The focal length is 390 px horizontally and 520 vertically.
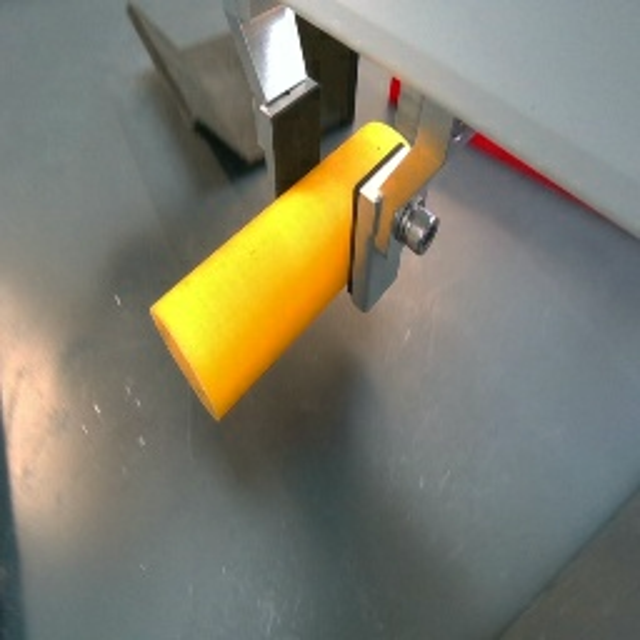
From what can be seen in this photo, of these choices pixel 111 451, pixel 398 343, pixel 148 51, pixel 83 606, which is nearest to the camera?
pixel 83 606

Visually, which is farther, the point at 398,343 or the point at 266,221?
the point at 398,343

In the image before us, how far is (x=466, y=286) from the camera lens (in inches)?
7.67

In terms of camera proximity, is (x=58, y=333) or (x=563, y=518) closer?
(x=563, y=518)

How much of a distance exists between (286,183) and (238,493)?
9.3 centimetres

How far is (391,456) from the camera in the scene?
0.508ft

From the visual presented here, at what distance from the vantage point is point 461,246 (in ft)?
0.680

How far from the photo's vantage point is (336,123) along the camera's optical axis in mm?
249

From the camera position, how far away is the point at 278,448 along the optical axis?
0.156m

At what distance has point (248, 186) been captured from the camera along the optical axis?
0.749 ft

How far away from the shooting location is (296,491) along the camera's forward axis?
149mm

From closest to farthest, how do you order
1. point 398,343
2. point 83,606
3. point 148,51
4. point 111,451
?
point 83,606
point 111,451
point 398,343
point 148,51

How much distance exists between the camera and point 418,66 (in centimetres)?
7.2

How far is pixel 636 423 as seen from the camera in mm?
161

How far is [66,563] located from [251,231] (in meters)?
0.110

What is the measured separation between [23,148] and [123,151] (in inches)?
2.53

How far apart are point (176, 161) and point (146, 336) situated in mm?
98

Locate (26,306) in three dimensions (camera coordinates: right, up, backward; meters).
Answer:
(-0.140, 0.005, -0.188)

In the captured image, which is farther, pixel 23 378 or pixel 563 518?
pixel 23 378

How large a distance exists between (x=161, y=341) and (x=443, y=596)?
0.139m

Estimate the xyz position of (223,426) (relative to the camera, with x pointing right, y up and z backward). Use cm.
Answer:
(-3.7, -3.3, -16.0)

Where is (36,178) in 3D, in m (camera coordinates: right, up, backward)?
(-0.166, 0.064, -0.232)

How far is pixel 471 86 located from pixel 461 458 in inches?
4.65
